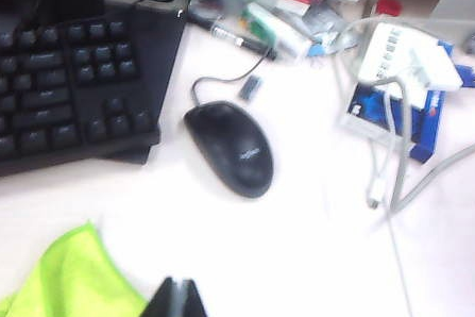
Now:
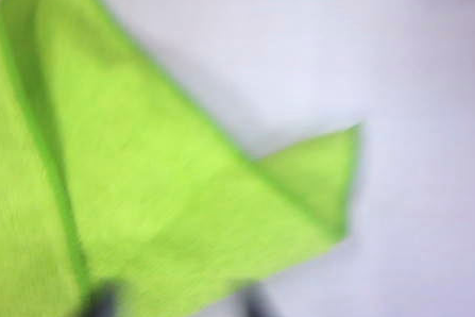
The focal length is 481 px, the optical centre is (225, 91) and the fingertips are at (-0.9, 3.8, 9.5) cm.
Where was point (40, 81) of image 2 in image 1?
[63, 313]
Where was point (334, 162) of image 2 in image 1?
out of view
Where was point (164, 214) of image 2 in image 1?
out of view
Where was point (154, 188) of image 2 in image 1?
out of view
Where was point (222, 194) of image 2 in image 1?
out of view
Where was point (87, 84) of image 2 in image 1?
[95, 314]
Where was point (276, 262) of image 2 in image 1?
out of view
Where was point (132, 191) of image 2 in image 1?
out of view
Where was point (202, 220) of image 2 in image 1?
out of view
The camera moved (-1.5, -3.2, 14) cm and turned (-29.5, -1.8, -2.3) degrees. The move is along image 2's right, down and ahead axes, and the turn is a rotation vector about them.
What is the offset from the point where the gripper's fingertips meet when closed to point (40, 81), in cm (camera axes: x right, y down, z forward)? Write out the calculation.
In image 1: (63, 313)
Lens distortion: small
With the camera's turn undone = (63, 313) rotated by (29.5, 1.8, 2.3) degrees = (90, 45)
Shift in x = 90 − 40 = 50 px
Pixels from centre = 90 − 225 = -135 px
Depth = (focal length × move right − pixels from centre × move ahead) ÷ shift = (481 × (-1.5) − (-135) × 14) ÷ 50 = (-721.5 − (-1890)) ÷ 50 = 1168.5 ÷ 50 = 23.4 cm
Right of the camera = (x − centre x) × depth ÷ focal length = (40 − 225) × 23.4 ÷ 481 = -9.0 cm
Down from the camera = (y − centre y) × depth ÷ focal length = (81 − 91) × 23.4 ÷ 481 = -0.5 cm
Offset = (right, down, depth) − fingertips = (-9.0, -0.5, 23.4) − (-0.9, 3.8, 9.5) = (-8.1, -4.3, 13.9) cm
Between the fingers? no
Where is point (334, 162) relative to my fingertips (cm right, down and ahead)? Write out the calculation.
In image 1: out of view, so can't triangulate
Depth ≈ 24.7 cm
Right of the camera = (x − centre x) × depth ÷ focal length = (334 − 225) × 24.7 ÷ 481 = 5.6 cm
Down from the camera = (y − centre y) × depth ÷ focal length = (162 − 91) × 24.7 ÷ 481 = 3.6 cm
Offset = (right, down, depth) − fingertips = (5.6, 3.6, 24.7) − (-0.9, 3.8, 9.5) = (6.5, -0.2, 15.2) cm
Between the fingers? no
